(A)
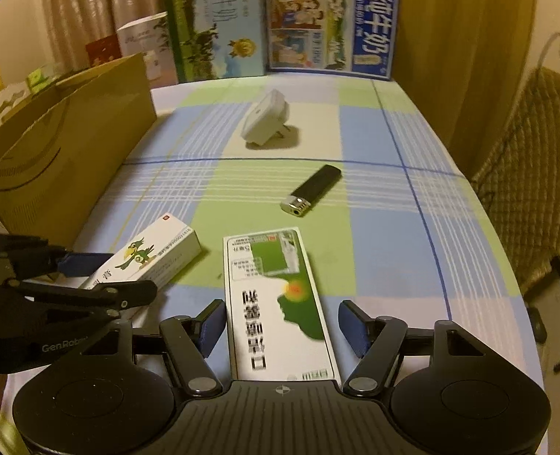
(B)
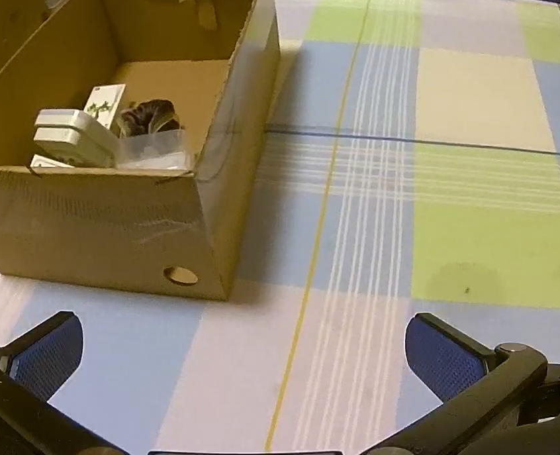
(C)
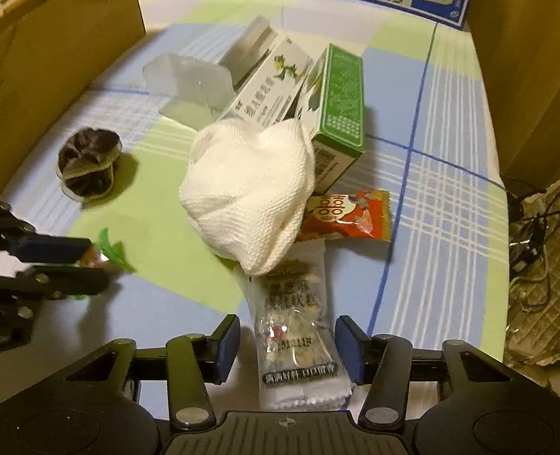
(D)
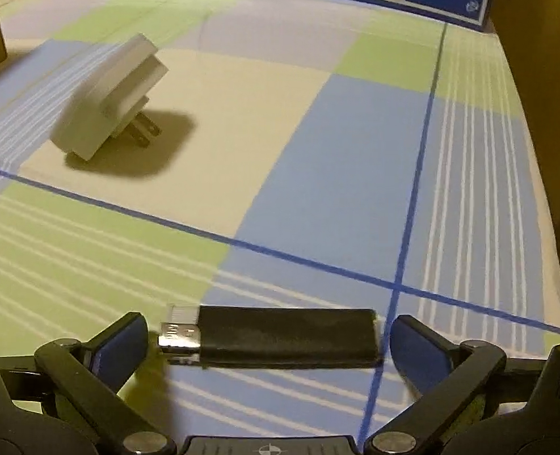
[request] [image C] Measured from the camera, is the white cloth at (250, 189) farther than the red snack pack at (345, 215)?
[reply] No.
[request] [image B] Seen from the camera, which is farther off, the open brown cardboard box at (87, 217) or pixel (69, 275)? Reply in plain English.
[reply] Pixel (69, 275) is deeper.
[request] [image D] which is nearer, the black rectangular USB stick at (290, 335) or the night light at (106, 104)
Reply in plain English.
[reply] The black rectangular USB stick, it seems.
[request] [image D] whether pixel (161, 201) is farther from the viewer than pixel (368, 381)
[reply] Yes.
